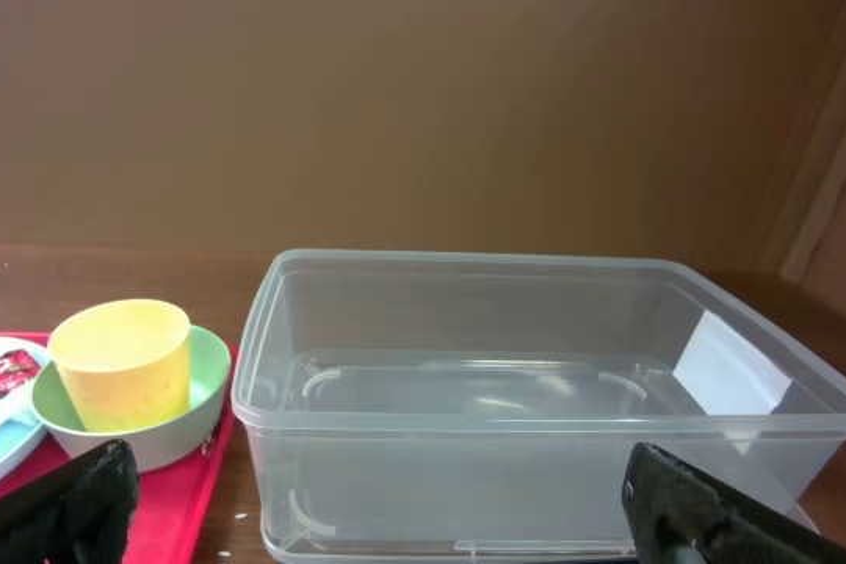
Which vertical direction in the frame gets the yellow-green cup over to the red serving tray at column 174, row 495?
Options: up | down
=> down
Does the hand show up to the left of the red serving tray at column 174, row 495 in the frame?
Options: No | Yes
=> No
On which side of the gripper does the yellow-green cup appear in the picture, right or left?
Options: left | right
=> left
